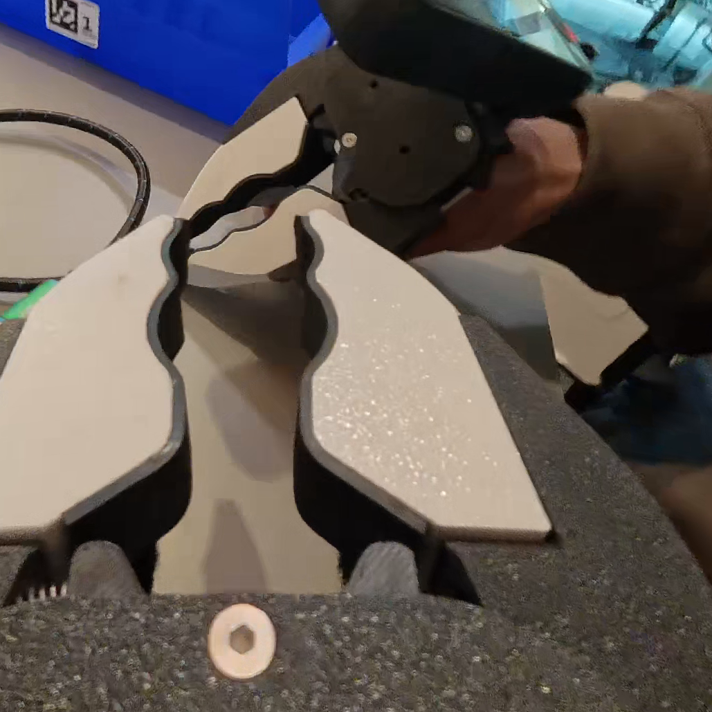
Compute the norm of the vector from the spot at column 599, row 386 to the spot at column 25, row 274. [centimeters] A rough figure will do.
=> 74 centimetres.
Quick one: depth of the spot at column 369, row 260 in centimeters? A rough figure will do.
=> 11 centimetres.
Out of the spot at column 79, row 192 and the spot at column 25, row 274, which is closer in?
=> The spot at column 25, row 274.
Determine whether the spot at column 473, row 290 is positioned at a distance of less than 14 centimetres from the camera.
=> No.
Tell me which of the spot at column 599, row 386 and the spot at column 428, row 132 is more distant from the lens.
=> The spot at column 599, row 386.
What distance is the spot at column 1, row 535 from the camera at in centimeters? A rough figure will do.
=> 6 centimetres.
